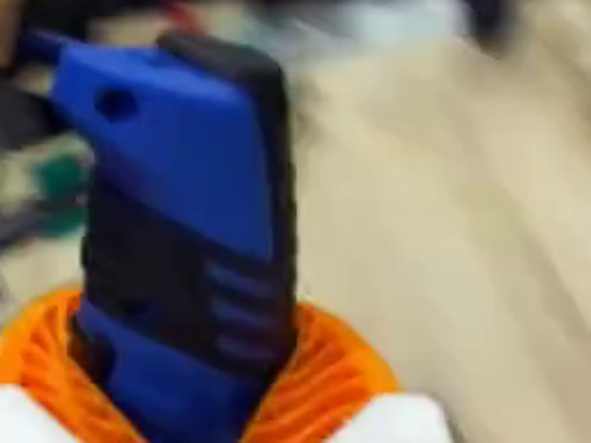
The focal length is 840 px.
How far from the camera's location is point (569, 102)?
2.736ft

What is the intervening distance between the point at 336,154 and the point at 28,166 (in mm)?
354

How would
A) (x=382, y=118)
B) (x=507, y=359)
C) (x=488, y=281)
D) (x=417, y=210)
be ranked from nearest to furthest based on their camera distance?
(x=507, y=359) < (x=488, y=281) < (x=417, y=210) < (x=382, y=118)

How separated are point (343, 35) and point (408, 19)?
0.256 feet

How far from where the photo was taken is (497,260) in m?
0.701

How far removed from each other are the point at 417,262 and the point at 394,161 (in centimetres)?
14.0

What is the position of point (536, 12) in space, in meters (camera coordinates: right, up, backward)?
(0.256, 0.225, -0.962)

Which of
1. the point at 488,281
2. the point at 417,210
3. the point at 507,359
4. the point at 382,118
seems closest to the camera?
the point at 507,359

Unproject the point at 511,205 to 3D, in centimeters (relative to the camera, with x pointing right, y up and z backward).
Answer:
(18.0, 1.3, -74.6)

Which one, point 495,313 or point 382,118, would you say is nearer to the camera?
point 495,313

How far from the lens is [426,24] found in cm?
102.5

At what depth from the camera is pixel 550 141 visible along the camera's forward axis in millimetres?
799

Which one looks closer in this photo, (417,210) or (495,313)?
(495,313)

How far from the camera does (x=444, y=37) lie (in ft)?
3.173

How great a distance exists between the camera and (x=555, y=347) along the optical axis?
0.627 metres

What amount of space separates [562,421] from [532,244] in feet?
0.556

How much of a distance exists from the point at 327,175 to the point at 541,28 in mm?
297

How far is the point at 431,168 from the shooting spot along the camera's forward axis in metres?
0.801

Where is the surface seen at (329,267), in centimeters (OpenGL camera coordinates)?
(2.8, -4.0, -73.0)

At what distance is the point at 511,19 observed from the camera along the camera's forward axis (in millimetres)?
910

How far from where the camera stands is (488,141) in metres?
0.816

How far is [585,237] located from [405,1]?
1.601ft

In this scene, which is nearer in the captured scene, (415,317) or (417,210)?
(415,317)
